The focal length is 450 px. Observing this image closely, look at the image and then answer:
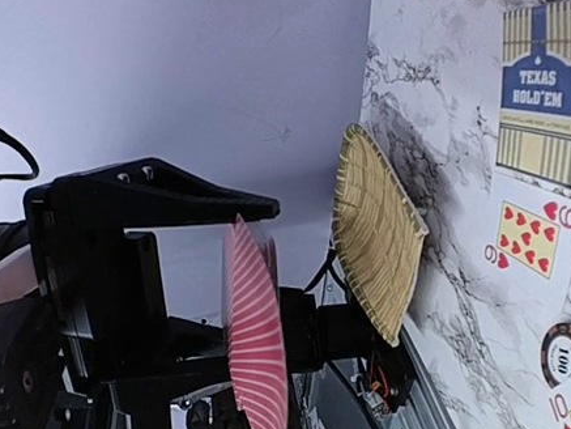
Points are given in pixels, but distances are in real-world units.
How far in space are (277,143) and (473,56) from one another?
1.128 feet

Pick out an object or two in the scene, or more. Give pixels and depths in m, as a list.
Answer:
- deck (258, 355): 0.129 m
- woven straw mat (379, 229): 0.468 m

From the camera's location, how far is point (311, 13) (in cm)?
51.5

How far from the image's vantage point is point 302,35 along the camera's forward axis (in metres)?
0.529

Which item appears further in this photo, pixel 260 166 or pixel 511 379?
pixel 260 166

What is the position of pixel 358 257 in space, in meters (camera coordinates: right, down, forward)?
(0.081, 0.047, 0.493)

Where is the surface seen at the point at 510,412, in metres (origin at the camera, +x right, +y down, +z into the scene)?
(0.146, 0.126, 0.247)

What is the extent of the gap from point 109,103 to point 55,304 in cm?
42.6

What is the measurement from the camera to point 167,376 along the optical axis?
0.179 meters

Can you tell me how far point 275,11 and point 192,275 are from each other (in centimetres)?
39.8

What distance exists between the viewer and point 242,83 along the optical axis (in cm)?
55.1

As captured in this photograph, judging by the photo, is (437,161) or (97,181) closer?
(97,181)

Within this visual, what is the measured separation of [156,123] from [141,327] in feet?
1.303

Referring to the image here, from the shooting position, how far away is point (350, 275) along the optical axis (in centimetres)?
48.5

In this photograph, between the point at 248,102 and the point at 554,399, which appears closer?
the point at 554,399

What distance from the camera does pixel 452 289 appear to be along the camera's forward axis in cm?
33.1

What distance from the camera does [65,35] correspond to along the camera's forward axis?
18.95 inches

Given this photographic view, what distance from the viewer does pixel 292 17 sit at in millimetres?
515
